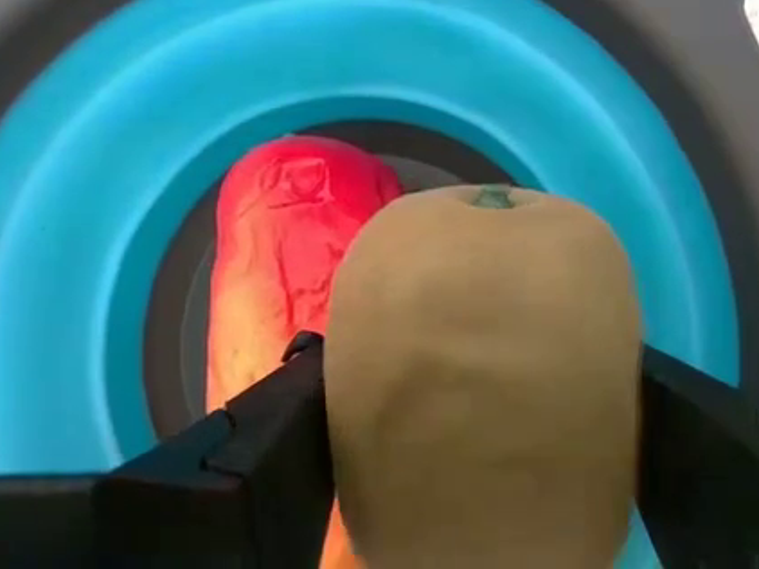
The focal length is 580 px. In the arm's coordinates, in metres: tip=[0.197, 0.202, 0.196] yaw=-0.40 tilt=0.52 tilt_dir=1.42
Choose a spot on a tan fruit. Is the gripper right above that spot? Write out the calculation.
Tan fruit: pixel (486, 370)
Going straight down, the gripper lands at: (470, 352)
Gap right in the image: about 0.004 m
Gap up in the image: about -0.002 m
Image right, in the arm's axes = (cos(yaw), sin(yaw)) = (cos(-0.40), sin(-0.40)) = (0.921, -0.389)
Image up, in the arm's axes = (-sin(yaw), cos(yaw)) = (0.389, 0.921)
Move = gap right * image right + gap up * image up = 0.004 * (0.921, -0.389) + (-0.002) * (0.389, 0.921) = (0.003, -0.003) m
Goal = tip + move = (0.197, 0.202) + (0.003, -0.003) = (0.200, 0.199) m
Length of the move = sqrt(0.003^2 + (-0.003)^2) = 0.004 m
Lined up (within 0.02 m)? 0.004 < 0.02, so yes
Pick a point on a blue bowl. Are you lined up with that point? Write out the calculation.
Blue bowl: pixel (51, 281)
Going straight down, the gripper lands at: (470, 352)
Gap right in the image: about -0.115 m
Gap up in the image: about 0.019 m
Image right, in the arm's axes = (cos(yaw), sin(yaw)) = (cos(-0.40), sin(-0.40)) = (0.921, -0.389)
Image up, in the arm's axes = (-sin(yaw), cos(yaw)) = (0.389, 0.921)
Move = gap right * image right + gap up * image up = -0.115 * (0.921, -0.389) + 0.019 * (0.389, 0.921) = (-0.099, 0.062) m
Goal = tip + move = (0.197, 0.202) + (-0.099, 0.062) = (0.098, 0.264) m
Length of the move = sqrt((-0.099)^2 + 0.062^2) = 0.117 m
Lined up (within 0.02 m)? 0.117 >= 0.02, so no
